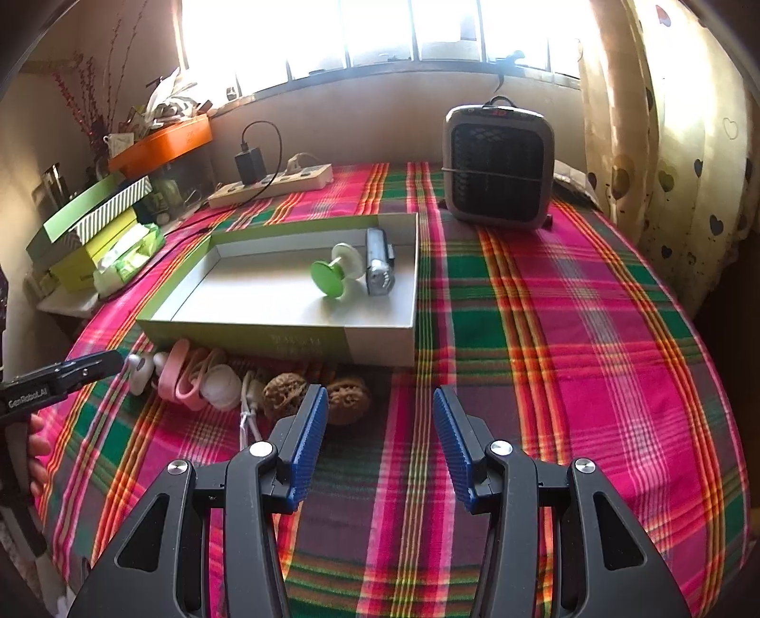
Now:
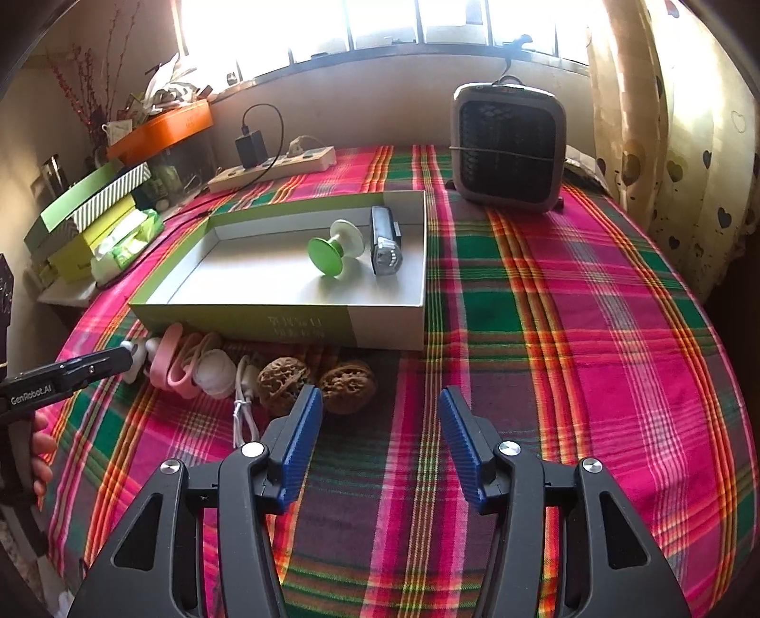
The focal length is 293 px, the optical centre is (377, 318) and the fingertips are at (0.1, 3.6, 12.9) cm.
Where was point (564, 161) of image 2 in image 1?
[552, 180]
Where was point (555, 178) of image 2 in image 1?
[543, 198]
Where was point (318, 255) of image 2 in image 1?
[321, 278]
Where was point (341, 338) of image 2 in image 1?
[338, 356]
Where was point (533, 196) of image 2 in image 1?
[522, 215]
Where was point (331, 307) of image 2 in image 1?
[329, 328]
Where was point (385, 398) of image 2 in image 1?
[379, 410]
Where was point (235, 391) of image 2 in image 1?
[240, 404]
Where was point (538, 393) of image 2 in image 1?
[521, 405]
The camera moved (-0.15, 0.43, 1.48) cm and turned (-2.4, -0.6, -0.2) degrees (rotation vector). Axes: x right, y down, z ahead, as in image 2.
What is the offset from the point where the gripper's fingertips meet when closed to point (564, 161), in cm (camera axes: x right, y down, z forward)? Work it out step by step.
Match in image 1: (552, 180)
Lens distortion: too large to triangulate
Estimated depth ≈ 20.7 cm
Right of the camera ≈ 17.8 cm
Down from the camera ≈ -15.0 cm
Offset = (right, down, depth) - fingertips = (17.8, -15.0, 20.7) - (0.1, 3.6, 12.9) = (17.7, -18.6, 7.8) cm
Would the fingertips close on that exact spot? no
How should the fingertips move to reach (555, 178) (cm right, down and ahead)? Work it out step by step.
Match in image 1: (543, 198)
Lens distortion: too large to triangulate
Estimated depth ≈ 21.8 cm
Right of the camera ≈ 17.0 cm
Down from the camera ≈ -13.4 cm
Offset = (right, down, depth) - fingertips = (17.0, -13.4, 21.8) - (0.1, 3.6, 12.9) = (16.9, -17.0, 8.9) cm
Would the fingertips close on that exact spot? no
